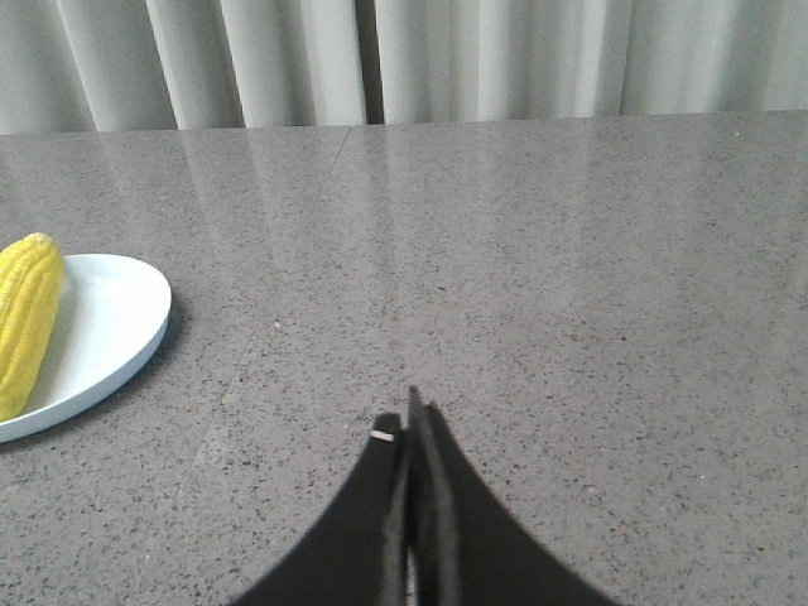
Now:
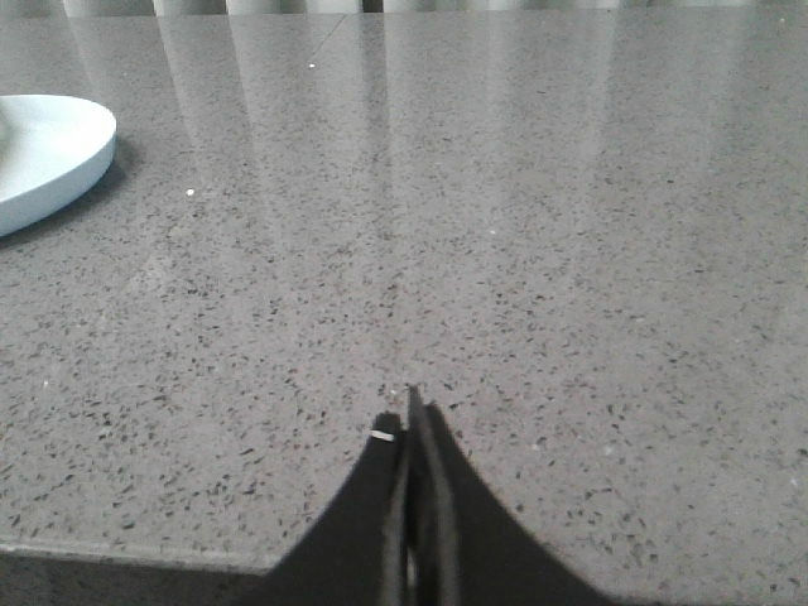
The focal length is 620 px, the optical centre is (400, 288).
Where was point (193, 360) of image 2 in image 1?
[254, 533]
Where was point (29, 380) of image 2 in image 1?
[134, 554]
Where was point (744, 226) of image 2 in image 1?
[678, 388]
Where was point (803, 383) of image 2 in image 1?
[707, 550]
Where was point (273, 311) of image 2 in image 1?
[310, 482]
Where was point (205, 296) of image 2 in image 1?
[257, 467]
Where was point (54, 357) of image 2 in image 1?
[149, 532]
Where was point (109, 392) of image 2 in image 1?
[195, 565]
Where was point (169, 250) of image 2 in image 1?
[224, 419]
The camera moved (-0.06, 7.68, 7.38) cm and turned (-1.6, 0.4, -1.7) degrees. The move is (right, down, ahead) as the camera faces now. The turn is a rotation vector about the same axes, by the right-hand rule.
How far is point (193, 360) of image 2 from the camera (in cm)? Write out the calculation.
Match in image 1: (254, 533)
Lens distortion: small
With the camera's turn undone = (254, 533) rotated by (1.6, -0.4, 1.7) degrees = (244, 509)
Shift in y = 509 - 360 = 149 px
Pixels from centre = 509 - 288 = 221 px
Depth = (focal length × move down - pixels from centre × move ahead) / shift = (620 × 7.68 - 221 × 7.38) / 149 = (4761.6 - 1630.98) / 149 = 3130.62 / 149 = 21.0 cm
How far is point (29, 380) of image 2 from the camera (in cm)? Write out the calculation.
Match in image 1: (134, 554)
Lens distortion: small
With the camera's turn undone = (134, 554) rotated by (1.6, -0.4, 1.7) degrees = (124, 527)
Shift in y = 527 - 380 = 147 px
Pixels from centre = 527 - 288 = 239 px
Depth = (focal length × move down - pixels from centre × move ahead) / shift = (620 × 7.68 - 239 × 7.38) / 147 = (4761.6 - 1763.82) / 147 = 2997.78 / 147 = 20.4 cm
